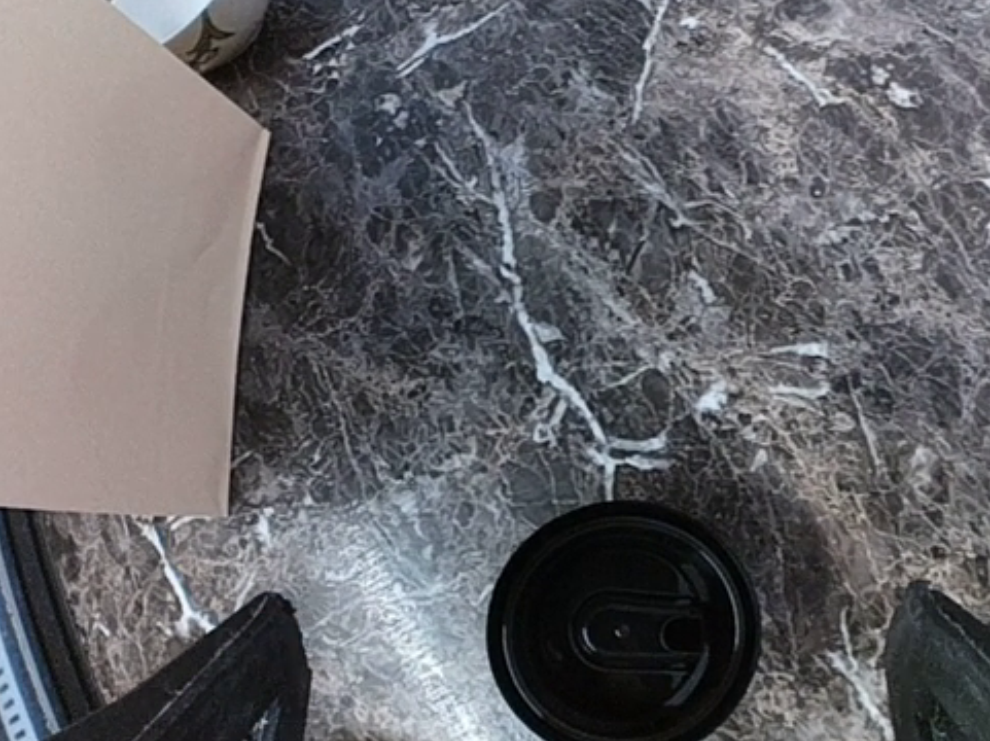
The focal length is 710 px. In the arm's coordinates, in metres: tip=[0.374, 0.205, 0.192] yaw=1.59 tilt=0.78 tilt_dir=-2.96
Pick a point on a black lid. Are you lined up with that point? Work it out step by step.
Black lid: at (622, 618)
Where the gripper would land if it went straight down: (671, 568)
Offset right in the image ~ -0.016 m
Offset up in the image ~ -0.018 m
Image right, in the arm's axes = (cos(yaw), sin(yaw)) = (cos(1.59), sin(1.59)) = (-0.019, 1.000)
Image up, in the arm's axes = (-sin(yaw), cos(yaw)) = (-1.000, -0.019)
Move = offset right * image right + offset up * image up = -0.016 * (-0.019, 1.000) + (-0.018) * (-1.000, -0.019) = (0.018, -0.016) m
New position = tip + move = (0.374, 0.205) + (0.018, -0.016) = (0.392, 0.189) m
Distance to move = sqrt(0.018**2 + (-0.016)**2) = 0.024 m
Lined up (within 0.02 m)? 0.024 >= 0.02, so no
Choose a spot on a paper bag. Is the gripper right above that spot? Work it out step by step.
Paper bag: at (110, 171)
Where the gripper would land if it went straight down: (671, 568)
Offset right in the image ~ -0.218 m
Offset up in the image ~ 0.143 m
Image right, in the arm's axes = (cos(yaw), sin(yaw)) = (cos(1.59), sin(1.59)) = (-0.019, 1.000)
Image up, in the arm's axes = (-sin(yaw), cos(yaw)) = (-1.000, -0.019)
Move = offset right * image right + offset up * image up = -0.218 * (-0.019, 1.000) + 0.143 * (-1.000, -0.019) = (-0.139, -0.221) m
New position = tip + move = (0.374, 0.205) + (-0.139, -0.221) = (0.235, -0.016) m
Distance to move = sqrt((-0.139)**2 + (-0.221)**2) = 0.261 m
Lined up (within 0.02 m)? 0.261 >= 0.02, so no
